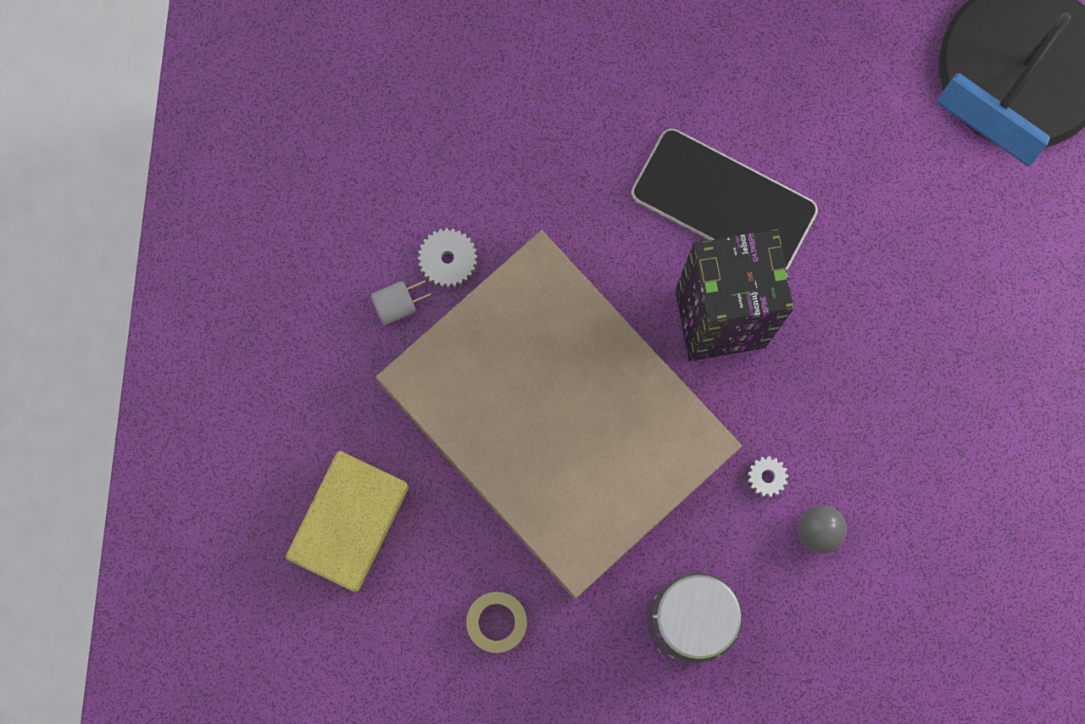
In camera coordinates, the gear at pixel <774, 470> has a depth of 179 cm.
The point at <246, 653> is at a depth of 177 cm.
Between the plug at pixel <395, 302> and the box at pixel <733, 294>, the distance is 33 cm.
